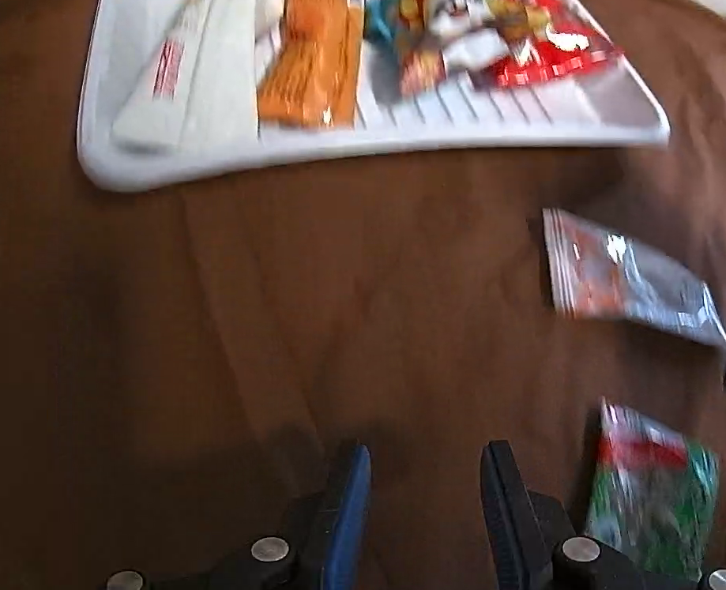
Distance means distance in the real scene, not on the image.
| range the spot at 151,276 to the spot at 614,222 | 201 mm |
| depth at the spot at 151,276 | 157 mm |
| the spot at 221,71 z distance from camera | 175 mm |
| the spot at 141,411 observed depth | 139 mm |
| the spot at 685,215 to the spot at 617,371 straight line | 117 mm |
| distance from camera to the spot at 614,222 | 210 mm |
